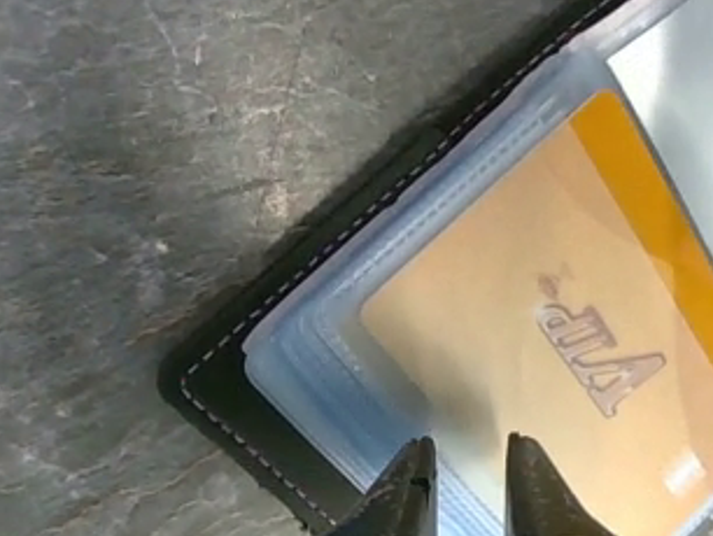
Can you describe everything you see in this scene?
A dark card holder with light stitching lies open on a mottled grey surface with a stone-like pattern. Its clear plastic sleeves hold a tan and orange card with the letters "VIP" on it, seen at an angle. Two dark gripper fingertips reach in from the bottom edge.
how far away is the surface at <17, 311> from the camera in this shot
Answer in cm. Return JSON.
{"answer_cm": 13.4}
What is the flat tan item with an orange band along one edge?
It is a card with "VIP" printed on it.
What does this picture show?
It shows an open card holder with clear plastic sleeves and a card inside, lying on a grey surface in front of a gripper.
So how far away from us is the yellow-orange credit card @ <537, 357> in this picture (cm)? Return JSON.
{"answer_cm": 15.2}
Which is closest to the camera between the surface at <334, 483> and the surface at <390, 504>? Return JSON.
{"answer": "surface at <390, 504>"}
